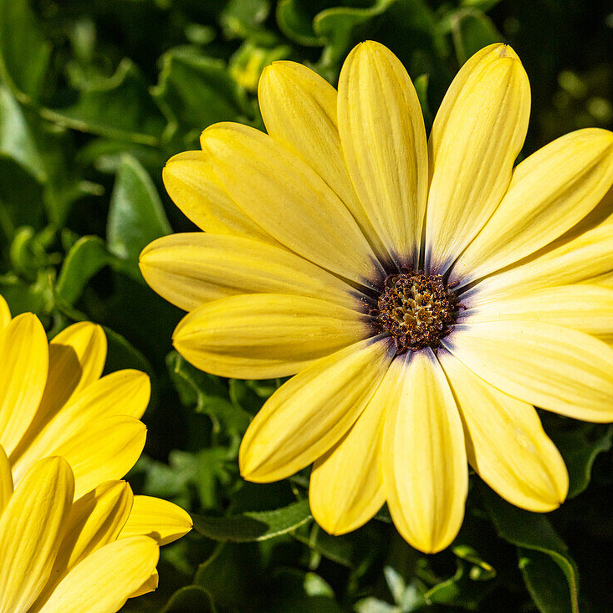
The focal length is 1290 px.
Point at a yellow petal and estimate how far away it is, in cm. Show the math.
Pixel: (233, 271)
Edges: (140, 262), (356, 293)
Apparent size = √((356 − 140)² + (293 − 262)²) = 218 px
True size ≈ 2.6 cm
Distance = focal length × true size / apparent size = 1290 × 2.6 / 218 = 15.4 cm
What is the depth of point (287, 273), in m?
0.16
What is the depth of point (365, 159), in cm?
15.9
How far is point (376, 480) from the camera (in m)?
0.15
